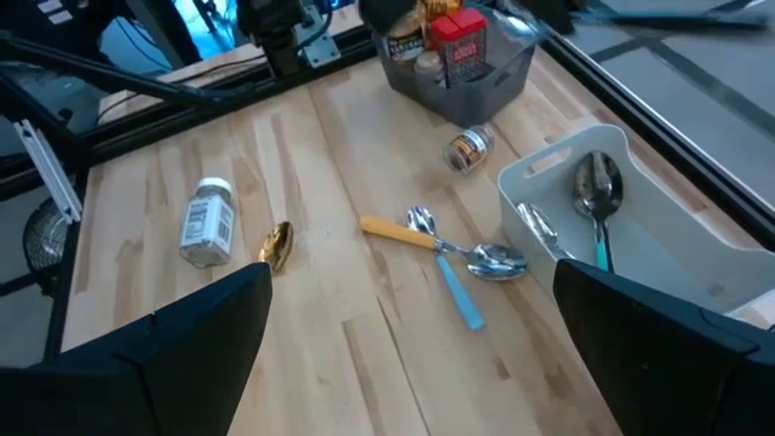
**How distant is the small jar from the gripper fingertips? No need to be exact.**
Distance is 37cm.

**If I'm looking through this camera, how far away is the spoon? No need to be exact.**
Roughly 39cm from the viewpoint.

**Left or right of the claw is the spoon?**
right

